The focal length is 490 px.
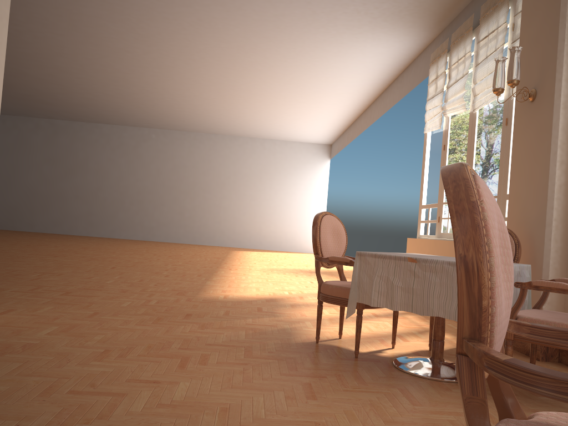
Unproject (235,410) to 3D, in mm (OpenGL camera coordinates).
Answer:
(-204, -803, -2067)

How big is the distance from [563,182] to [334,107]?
9.52 m

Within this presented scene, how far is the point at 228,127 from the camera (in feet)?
53.2

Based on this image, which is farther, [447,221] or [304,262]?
[304,262]

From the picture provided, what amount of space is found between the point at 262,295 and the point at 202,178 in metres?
12.4

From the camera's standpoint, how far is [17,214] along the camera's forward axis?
17144mm

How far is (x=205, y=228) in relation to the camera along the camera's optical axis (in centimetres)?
1757

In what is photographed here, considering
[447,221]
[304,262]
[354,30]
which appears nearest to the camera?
[447,221]

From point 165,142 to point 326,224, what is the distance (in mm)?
14963

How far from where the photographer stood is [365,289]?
290 centimetres

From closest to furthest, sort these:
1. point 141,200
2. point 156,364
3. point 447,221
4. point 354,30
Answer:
point 156,364 < point 447,221 < point 354,30 < point 141,200

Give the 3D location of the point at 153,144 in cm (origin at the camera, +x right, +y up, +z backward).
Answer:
(-465, 265, -1750)

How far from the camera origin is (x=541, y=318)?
8.04ft

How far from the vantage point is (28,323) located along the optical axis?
10.9 feet

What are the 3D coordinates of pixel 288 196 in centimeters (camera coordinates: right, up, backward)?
(17, 81, -1779)

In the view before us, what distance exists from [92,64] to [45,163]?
316 inches

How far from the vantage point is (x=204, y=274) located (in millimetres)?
7509

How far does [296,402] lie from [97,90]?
40.5 feet

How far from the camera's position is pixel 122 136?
686 inches

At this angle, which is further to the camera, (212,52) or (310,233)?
(310,233)

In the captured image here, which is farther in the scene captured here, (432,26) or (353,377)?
(432,26)

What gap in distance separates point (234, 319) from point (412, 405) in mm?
2045

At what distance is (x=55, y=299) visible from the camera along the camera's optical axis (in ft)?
14.2
